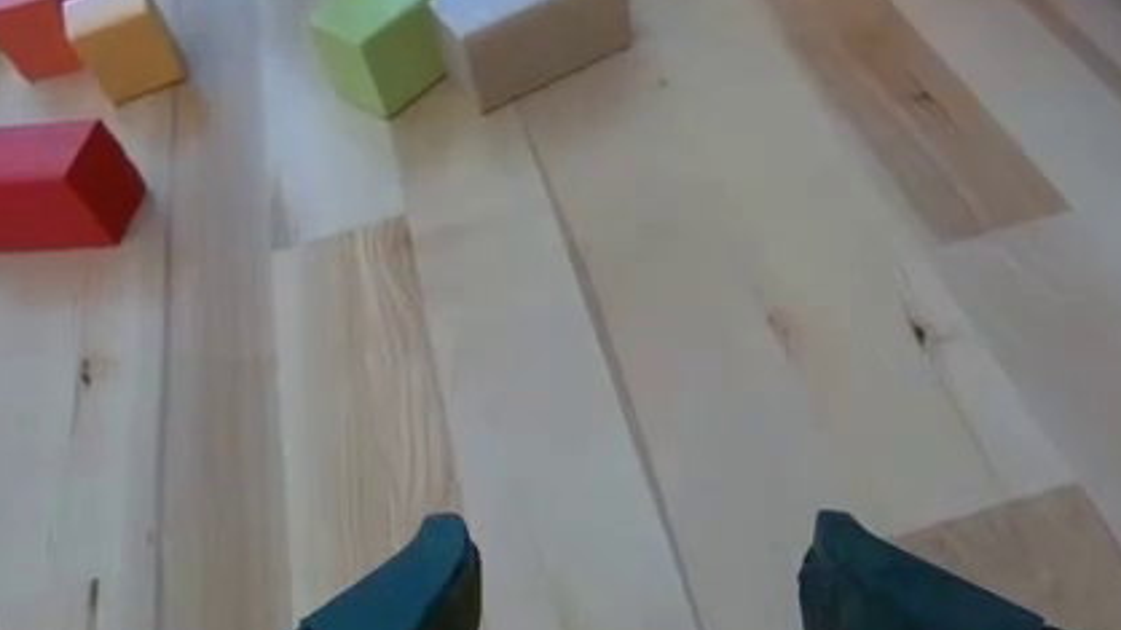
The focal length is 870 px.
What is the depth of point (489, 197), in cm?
27.1
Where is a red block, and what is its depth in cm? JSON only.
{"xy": [22, 189], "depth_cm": 26.8}
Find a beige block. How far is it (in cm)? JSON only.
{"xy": [535, 22], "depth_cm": 27.9}
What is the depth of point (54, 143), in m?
0.27
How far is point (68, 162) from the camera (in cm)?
26.6
